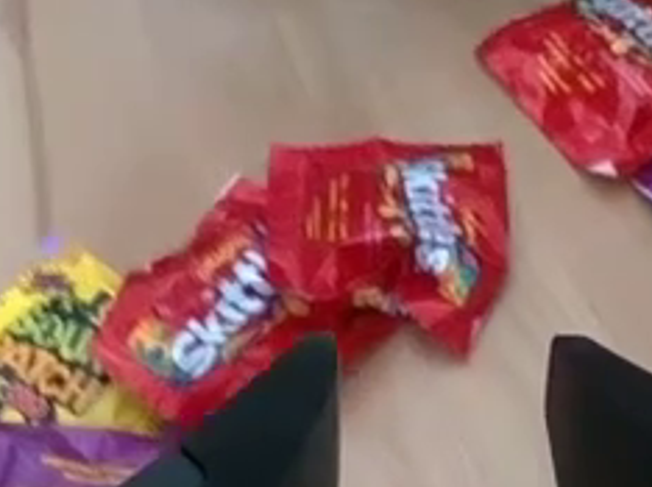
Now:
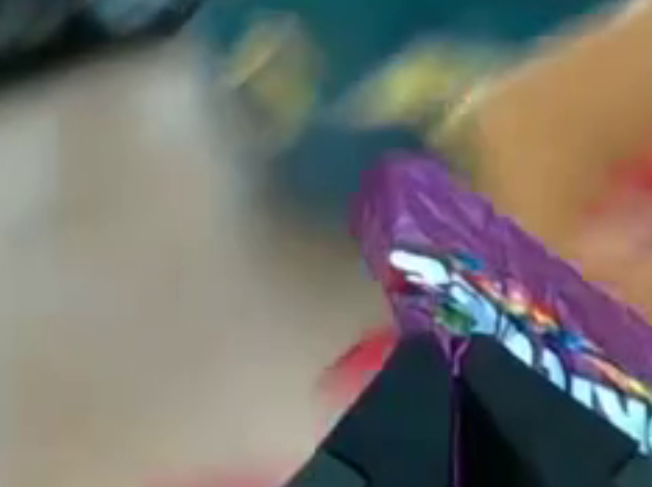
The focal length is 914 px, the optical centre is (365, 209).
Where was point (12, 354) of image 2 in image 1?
[147, 26]
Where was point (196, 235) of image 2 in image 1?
out of view
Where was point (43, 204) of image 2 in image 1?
out of view
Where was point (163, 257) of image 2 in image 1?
out of view
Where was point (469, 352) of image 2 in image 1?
on the gripper
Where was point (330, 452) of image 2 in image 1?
on the gripper
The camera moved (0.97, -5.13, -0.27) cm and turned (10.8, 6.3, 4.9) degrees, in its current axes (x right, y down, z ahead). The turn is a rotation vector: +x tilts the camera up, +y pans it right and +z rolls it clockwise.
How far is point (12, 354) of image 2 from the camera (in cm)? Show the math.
Match in image 1: (147, 26)
Lens distortion: small
Corrected for the turn = (147, 26) rotated by (-10.8, -6.3, -4.9) degrees = (34, 221)
Shift in y = 221 - 354 = -133 px
Pixels from centre = 221 - 209 = 12 px
Depth = (focal length * move down - pixels from centre * move ahead) / shift = (914 * (-5.13) - 12 * (-0.27)) / (-133) = (-4688.82 - (-3.24)) / (-133) = -4685.58 / (-133) = 35.2 cm
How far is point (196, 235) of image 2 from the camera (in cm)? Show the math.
Match in image 1: out of view, so can't triangulate
Depth ≈ 39.1 cm
